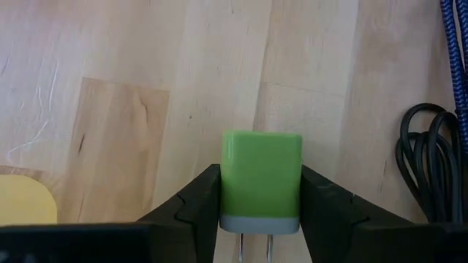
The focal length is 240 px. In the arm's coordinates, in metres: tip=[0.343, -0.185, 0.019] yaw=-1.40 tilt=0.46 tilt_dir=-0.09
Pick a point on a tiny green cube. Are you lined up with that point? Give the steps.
Tiny green cube: pixel (261, 172)
Going straight down, the gripper lands at: (258, 175)
Gap right in the image ≈ -0.004 m
Gap up in the image ≈ 0.003 m
Image right, in the arm's axes = (cos(yaw), sin(yaw)) = (cos(-1.40), sin(-1.40)) = (0.170, -0.985)
Image up, in the arm's axes = (-sin(yaw), cos(yaw)) = (0.985, 0.170)
Move = gap right × image right + gap up × image up = -0.004 × (0.170, -0.985) + 0.003 × (0.985, 0.170) = (0.002, 0.004) m
Goal = tip + move = (0.343, -0.185) + (0.002, 0.004) = (0.345, -0.181) m
Distance to move = √(0.002² + 0.004²) = 0.004 m
Lined up (within 0.02 m)? 0.004 < 0.02, so yes
